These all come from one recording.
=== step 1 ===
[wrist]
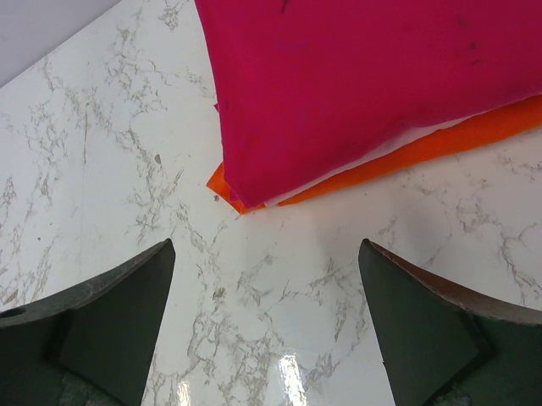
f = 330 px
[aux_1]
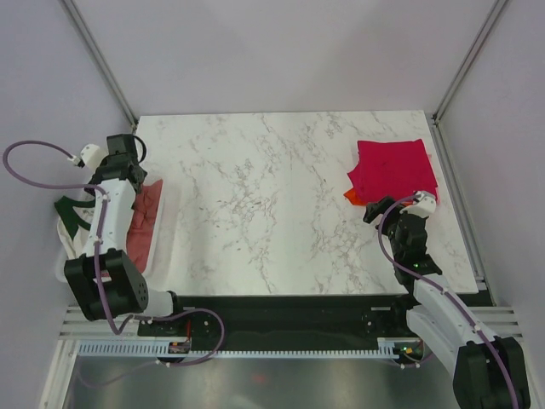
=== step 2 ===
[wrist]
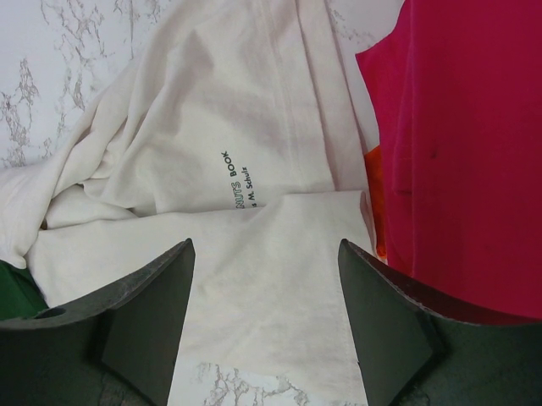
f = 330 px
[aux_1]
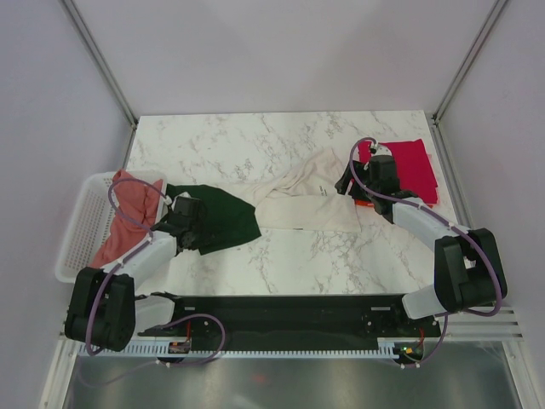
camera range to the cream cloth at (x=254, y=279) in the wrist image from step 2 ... 24.7cm
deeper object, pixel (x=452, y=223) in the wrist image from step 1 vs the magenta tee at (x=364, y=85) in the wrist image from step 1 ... pixel (x=452, y=223) in the wrist image from step 1
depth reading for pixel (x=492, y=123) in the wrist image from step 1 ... 19.9cm
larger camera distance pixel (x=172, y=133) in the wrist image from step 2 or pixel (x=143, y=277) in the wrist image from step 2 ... pixel (x=172, y=133) in the wrist image from step 2
